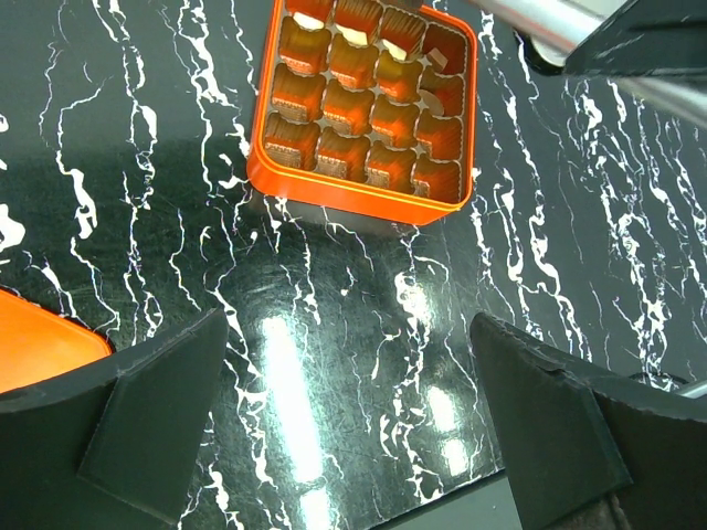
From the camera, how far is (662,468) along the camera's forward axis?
0.206 feet

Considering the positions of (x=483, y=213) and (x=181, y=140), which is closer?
(x=181, y=140)

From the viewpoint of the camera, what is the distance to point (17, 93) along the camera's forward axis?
0.310 metres

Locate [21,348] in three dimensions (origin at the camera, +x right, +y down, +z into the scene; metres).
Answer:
(-0.222, 0.053, 0.284)

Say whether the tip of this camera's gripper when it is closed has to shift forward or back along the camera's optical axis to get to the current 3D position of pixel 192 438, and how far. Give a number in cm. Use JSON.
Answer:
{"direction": "back", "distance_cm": 3.1}

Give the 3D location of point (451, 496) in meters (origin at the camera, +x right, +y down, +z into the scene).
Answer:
(0.086, 0.204, 0.384)

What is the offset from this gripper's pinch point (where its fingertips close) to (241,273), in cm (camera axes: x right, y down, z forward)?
(-9.0, -1.6, 19.8)

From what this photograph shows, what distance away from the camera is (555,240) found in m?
0.470

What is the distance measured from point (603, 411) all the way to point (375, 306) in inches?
12.12

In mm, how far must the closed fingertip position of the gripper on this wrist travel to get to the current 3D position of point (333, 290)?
224

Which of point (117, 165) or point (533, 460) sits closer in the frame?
point (533, 460)

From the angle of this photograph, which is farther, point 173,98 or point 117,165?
point 173,98

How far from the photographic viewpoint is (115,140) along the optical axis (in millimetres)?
328

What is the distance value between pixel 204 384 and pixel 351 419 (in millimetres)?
255

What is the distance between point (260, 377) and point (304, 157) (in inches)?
7.33

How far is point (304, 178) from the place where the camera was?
32.1 centimetres

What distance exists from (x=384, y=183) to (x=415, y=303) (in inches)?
4.46

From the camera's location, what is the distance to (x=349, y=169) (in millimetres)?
383

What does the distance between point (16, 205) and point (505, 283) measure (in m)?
0.419

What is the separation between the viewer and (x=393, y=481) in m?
0.367

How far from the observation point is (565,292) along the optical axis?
18.27 inches

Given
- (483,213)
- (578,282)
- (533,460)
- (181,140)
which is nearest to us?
(533,460)

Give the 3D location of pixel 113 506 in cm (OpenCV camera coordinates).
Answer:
(-4.5, 4.4, 7.9)

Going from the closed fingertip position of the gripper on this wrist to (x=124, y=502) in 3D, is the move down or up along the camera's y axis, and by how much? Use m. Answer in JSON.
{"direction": "down", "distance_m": 0.026}

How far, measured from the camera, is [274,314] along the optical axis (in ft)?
1.154

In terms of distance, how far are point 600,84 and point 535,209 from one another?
212 mm

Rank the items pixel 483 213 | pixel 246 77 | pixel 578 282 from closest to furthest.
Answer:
1. pixel 246 77
2. pixel 483 213
3. pixel 578 282
